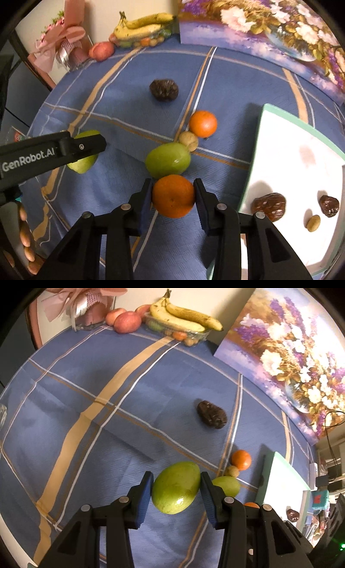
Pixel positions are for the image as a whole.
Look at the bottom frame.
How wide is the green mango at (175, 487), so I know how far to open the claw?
Approx. 3.6 cm.

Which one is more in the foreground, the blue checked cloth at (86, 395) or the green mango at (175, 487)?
The green mango.

